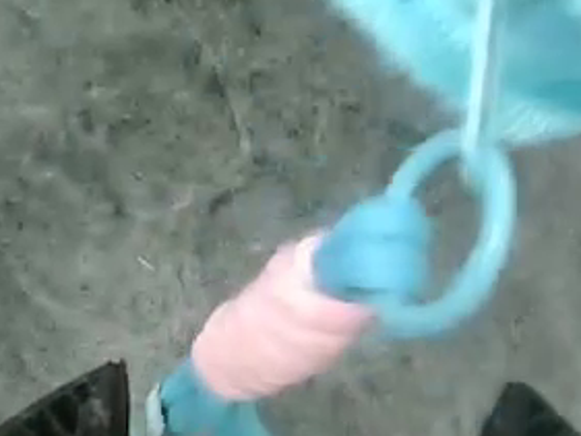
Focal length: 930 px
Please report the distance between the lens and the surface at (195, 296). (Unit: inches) 8.3 in
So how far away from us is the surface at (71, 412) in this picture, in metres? 0.120 m
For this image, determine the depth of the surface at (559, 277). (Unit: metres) 0.239 m
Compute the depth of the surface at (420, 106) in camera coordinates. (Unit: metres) 0.241 m
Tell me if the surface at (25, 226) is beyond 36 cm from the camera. No
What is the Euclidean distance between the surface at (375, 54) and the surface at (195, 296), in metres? 0.080 m
